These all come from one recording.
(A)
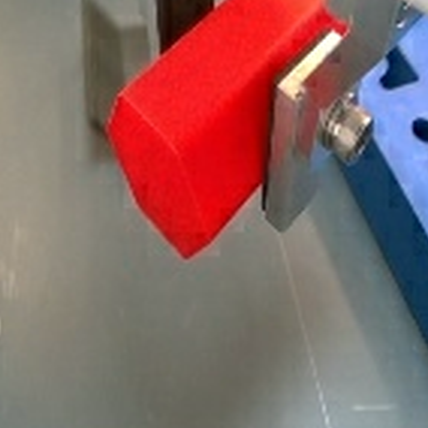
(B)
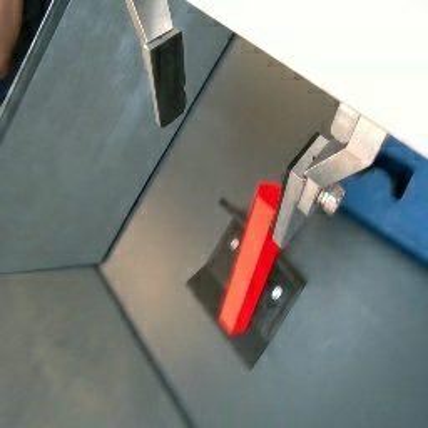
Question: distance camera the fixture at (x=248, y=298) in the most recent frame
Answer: 30.1 cm.

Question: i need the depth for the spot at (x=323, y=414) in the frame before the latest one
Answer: 28.5 cm.

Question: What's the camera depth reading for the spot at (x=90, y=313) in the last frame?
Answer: 42.9 cm.

